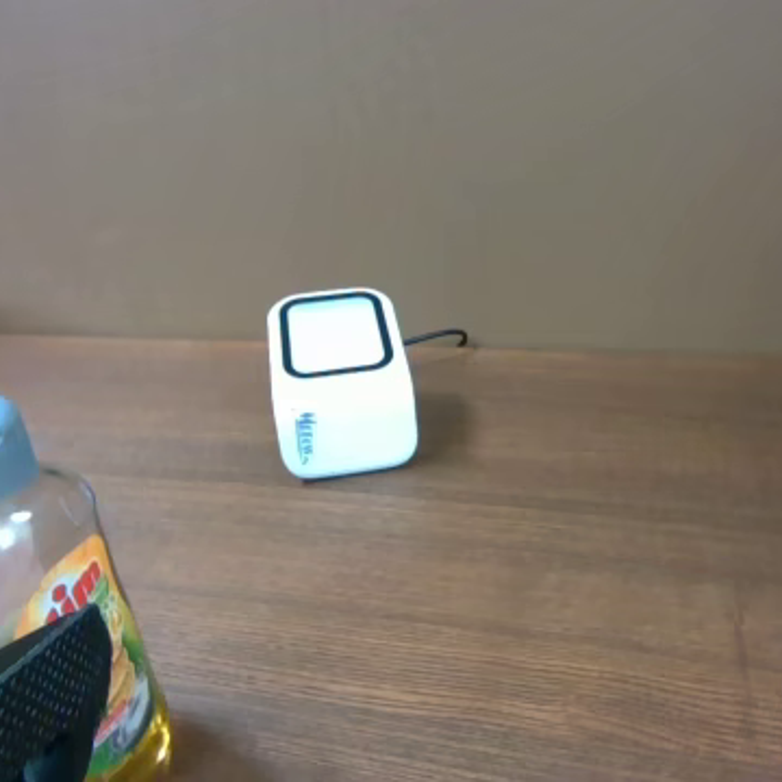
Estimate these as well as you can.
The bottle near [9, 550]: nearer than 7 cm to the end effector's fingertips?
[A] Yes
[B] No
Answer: B
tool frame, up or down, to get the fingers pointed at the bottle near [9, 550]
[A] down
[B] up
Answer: A
